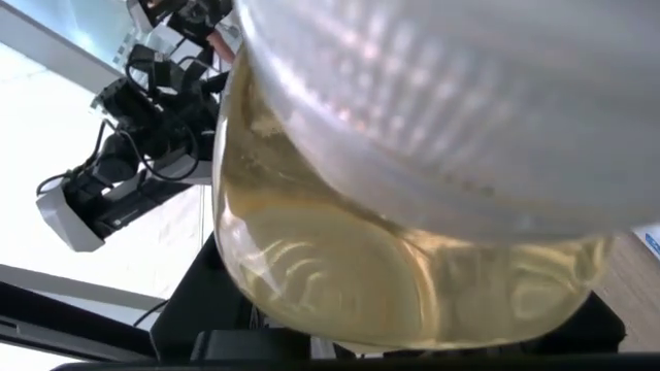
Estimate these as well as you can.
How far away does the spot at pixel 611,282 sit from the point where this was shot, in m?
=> 0.314
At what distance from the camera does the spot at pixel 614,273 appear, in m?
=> 0.315
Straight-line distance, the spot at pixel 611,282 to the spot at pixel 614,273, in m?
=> 0.009
